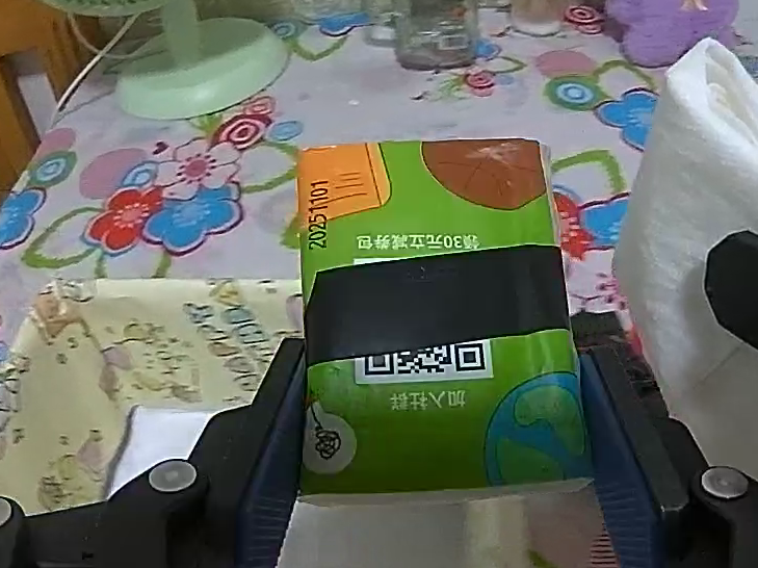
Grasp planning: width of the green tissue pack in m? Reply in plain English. Something like 0.047 meters.
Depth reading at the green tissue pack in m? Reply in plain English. Depth: 0.107 meters.
